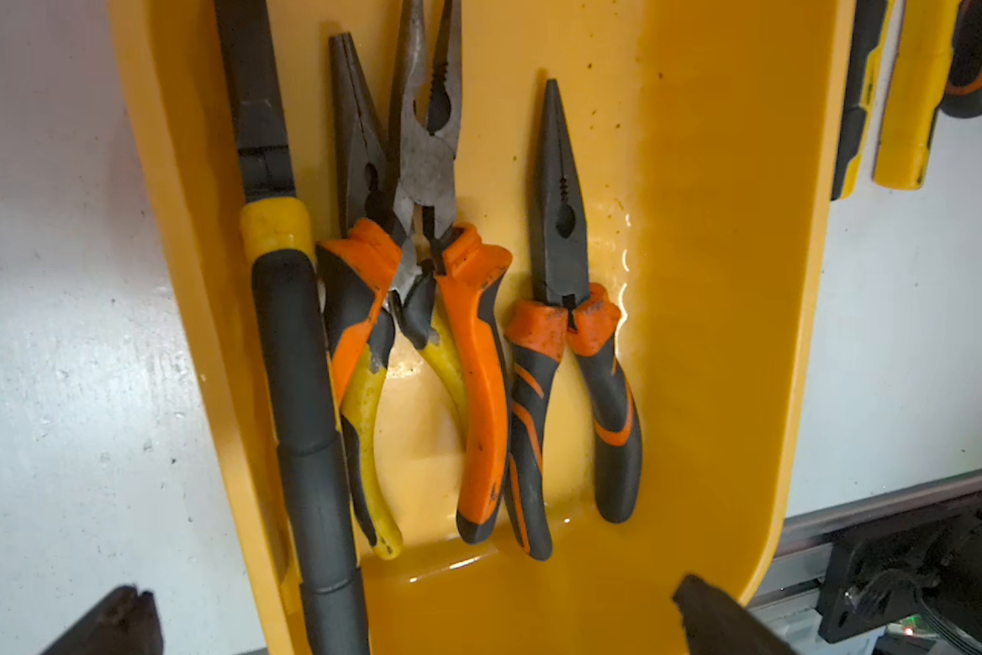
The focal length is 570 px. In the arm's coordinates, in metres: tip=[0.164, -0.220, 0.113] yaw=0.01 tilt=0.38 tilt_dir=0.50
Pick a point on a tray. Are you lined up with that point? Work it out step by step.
Tray: at (736, 240)
Spot straight below the gripper: (338, 447)
Offset right in the picture ~ 0.128 m
Offset up in the picture ~ 0.041 m
Picture right, in the arm's axes = (cos(yaw), sin(yaw)) = (cos(0.01), sin(0.01)) = (1.000, 0.010)
Picture up, in the arm's axes = (-sin(yaw), cos(yaw)) = (-0.010, 1.000)
Move = offset right * picture right + offset up * picture up = 0.128 * (1.000, 0.010) + 0.041 * (-0.010, 1.000) = (0.128, 0.042) m
New position = tip + move = (0.164, -0.220) + (0.128, 0.042) = (0.292, -0.178) m
Length of the move = sqrt(0.128**2 + 0.042**2) = 0.135 m
Lined up (within 0.02 m)? 0.135 >= 0.02, so no
